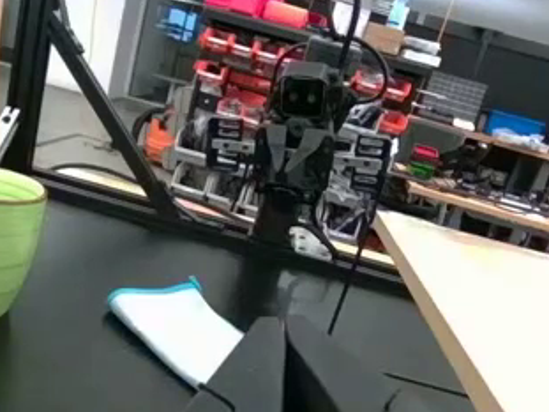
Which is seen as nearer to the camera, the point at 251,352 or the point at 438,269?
the point at 251,352

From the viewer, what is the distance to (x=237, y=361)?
8.1 centimetres

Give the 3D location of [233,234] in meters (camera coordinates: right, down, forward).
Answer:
(-0.055, 0.038, 0.753)

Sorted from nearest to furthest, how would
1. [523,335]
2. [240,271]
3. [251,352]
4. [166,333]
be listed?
[251,352]
[523,335]
[166,333]
[240,271]

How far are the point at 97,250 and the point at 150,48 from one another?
12.754ft

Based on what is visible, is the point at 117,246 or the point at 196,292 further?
the point at 117,246

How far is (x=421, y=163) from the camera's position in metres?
2.130

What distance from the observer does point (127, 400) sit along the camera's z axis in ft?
1.271

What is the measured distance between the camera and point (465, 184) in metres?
2.206

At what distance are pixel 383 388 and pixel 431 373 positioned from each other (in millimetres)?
511

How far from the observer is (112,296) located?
50.3 centimetres

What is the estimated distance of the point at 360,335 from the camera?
594 mm

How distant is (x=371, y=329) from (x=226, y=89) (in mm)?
1459

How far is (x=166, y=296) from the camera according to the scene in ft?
1.753

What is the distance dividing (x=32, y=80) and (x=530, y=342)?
1.932 feet

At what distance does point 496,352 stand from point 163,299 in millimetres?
335

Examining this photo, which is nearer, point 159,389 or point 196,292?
point 159,389

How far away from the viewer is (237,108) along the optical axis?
1.863 m

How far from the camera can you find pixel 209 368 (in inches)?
17.50

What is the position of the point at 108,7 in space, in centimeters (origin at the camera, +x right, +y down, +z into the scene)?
(-124.6, -147.4, 424.2)

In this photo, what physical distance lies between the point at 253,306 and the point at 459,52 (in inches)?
117.79

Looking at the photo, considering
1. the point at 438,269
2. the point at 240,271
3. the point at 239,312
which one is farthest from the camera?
the point at 240,271

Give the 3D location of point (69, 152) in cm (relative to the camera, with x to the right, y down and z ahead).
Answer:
(-118.0, -30.3, 321.1)
